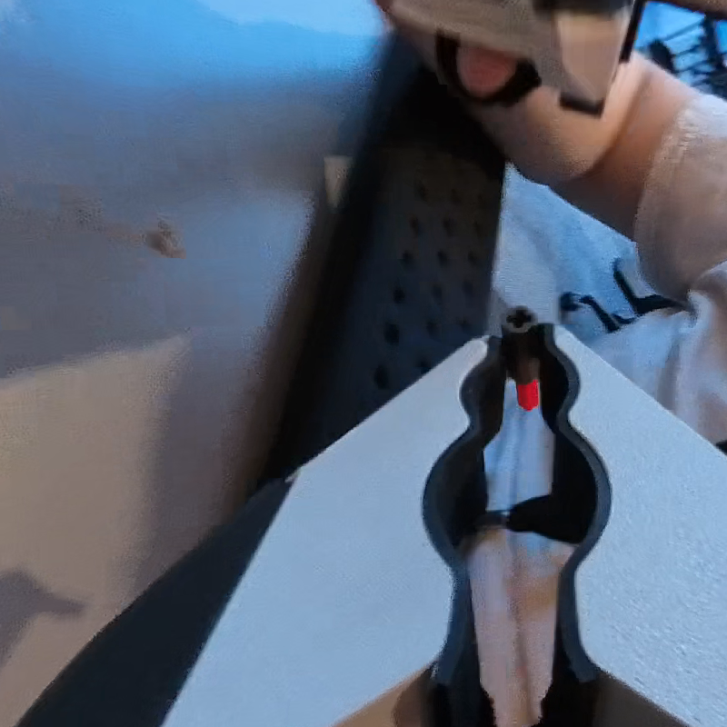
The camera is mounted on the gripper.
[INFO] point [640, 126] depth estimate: 44.5 cm.
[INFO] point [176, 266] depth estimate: 26.1 cm.
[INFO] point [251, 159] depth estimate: 30.1 cm.
